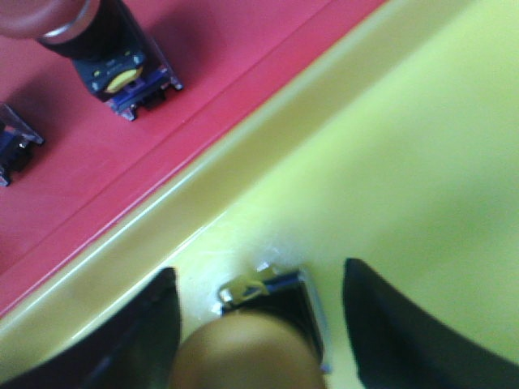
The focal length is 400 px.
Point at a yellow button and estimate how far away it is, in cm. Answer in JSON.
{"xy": [128, 76], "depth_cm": 15.2}
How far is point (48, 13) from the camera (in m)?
0.117
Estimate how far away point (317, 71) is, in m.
0.153
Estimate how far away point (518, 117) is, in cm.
16.6
